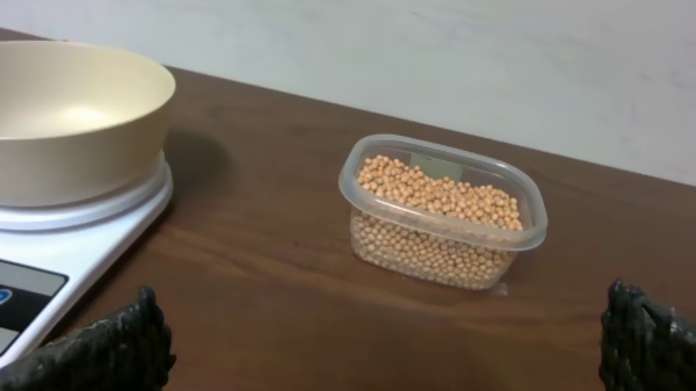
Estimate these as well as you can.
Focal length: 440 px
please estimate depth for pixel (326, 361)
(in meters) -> 0.279 meters
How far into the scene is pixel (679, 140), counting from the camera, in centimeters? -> 58.6 centimeters
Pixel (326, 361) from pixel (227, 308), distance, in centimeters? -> 7.7 centimeters
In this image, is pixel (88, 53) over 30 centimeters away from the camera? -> yes
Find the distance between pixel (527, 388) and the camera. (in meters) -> 0.278 meters
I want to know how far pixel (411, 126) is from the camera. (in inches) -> 23.5 inches
